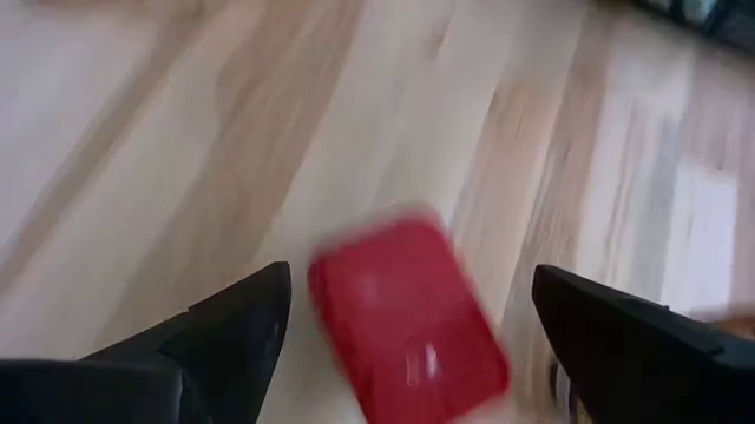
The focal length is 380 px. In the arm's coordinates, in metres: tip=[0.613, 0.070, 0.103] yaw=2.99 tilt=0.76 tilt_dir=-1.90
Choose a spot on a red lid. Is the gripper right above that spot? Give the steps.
Red lid: at (406, 317)
Where the gripper would land: (410, 285)
Offset right in the image ≈ -0.002 m
Offset up in the image ≈ -0.009 m
Image right, in the arm's axes = (cos(yaw), sin(yaw)) = (cos(2.99), sin(2.99)) = (-0.989, 0.151)
Image up, in the arm's axes = (-sin(yaw), cos(yaw)) = (-0.151, -0.989)
Move = offset right * image right + offset up * image up = -0.002 * (-0.989, 0.151) + (-0.009) * (-0.151, -0.989) = (0.003, 0.009) m
New position = tip + move = (0.613, 0.070) + (0.003, 0.009) = (0.616, 0.079) m
Length of the move = sqrt(0.003^2 + 0.009^2) = 0.009 m
Lined up (within 0.02 m)? 0.009 < 0.02, so yes
